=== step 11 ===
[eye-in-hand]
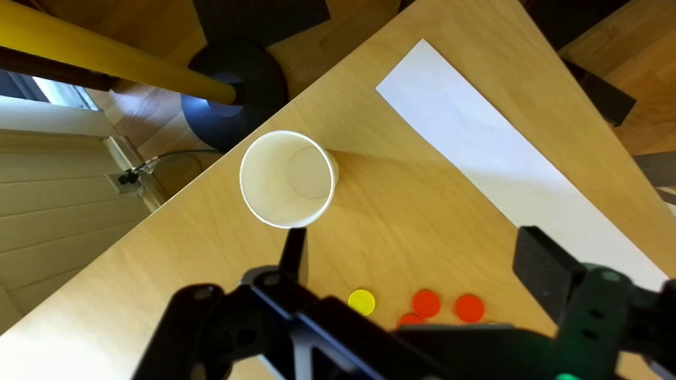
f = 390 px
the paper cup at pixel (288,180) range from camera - 18.4 inches
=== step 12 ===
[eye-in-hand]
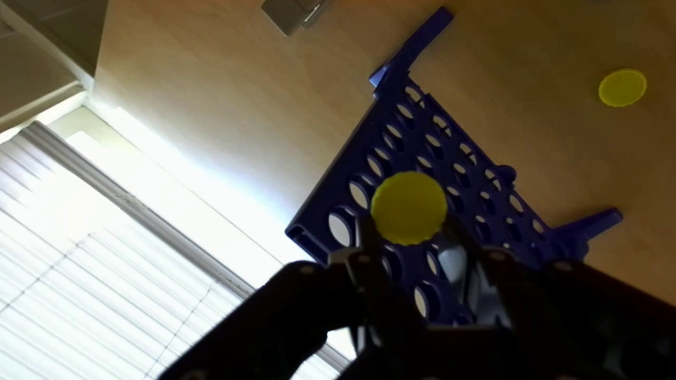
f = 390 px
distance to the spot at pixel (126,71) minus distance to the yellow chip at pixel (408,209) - 15.9 inches
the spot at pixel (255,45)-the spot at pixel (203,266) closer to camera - the spot at pixel (255,45)
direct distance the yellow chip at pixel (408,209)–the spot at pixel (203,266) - 22.0 inches
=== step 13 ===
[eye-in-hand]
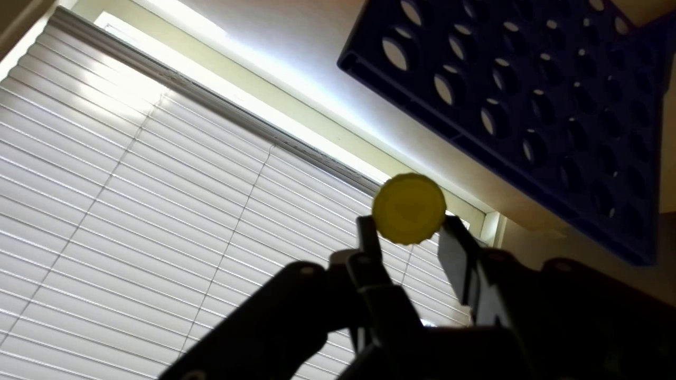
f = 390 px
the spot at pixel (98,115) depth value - 22.3 inches
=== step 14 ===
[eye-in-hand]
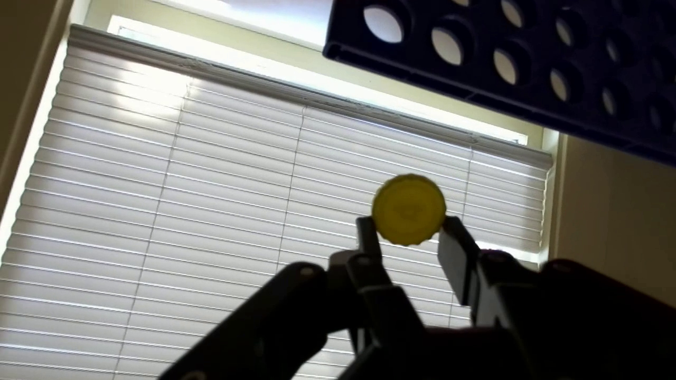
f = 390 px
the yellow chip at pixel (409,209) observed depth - 6.2 inches
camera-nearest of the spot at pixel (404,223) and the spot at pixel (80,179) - the spot at pixel (404,223)
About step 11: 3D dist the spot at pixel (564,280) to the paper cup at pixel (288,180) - 14.6 inches
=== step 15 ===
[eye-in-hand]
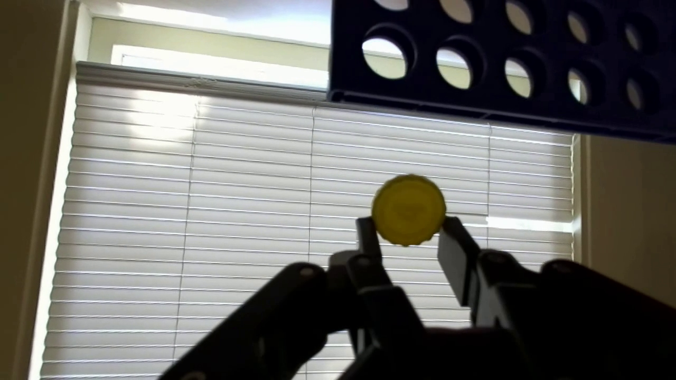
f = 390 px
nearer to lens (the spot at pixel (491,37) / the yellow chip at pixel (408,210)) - the yellow chip at pixel (408,210)
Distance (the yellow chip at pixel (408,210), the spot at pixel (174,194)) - 21.0 inches
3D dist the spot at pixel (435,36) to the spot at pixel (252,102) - 19.9 inches
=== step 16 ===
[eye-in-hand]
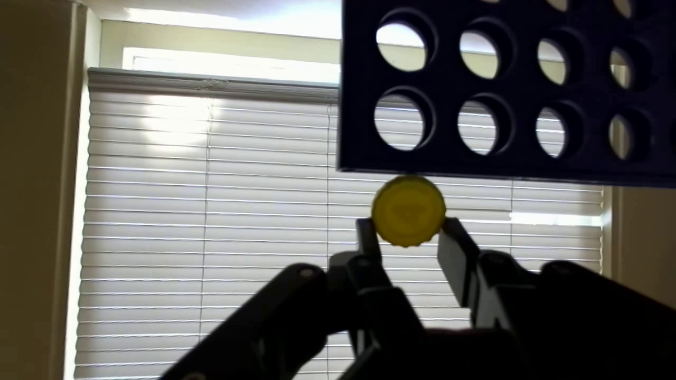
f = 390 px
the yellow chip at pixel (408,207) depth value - 6.2 inches
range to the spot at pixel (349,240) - 25.1 inches
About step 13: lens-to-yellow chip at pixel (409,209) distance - 6.4 inches
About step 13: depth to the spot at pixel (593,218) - 9.7 inches
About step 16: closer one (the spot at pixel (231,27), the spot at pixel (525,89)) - the spot at pixel (525,89)
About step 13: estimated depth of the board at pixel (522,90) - 9.4 inches
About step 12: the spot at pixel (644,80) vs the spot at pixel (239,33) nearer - the spot at pixel (644,80)
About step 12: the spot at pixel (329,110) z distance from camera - 18.0 inches
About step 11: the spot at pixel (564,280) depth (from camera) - 4.9 inches
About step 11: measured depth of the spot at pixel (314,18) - 50.2 inches
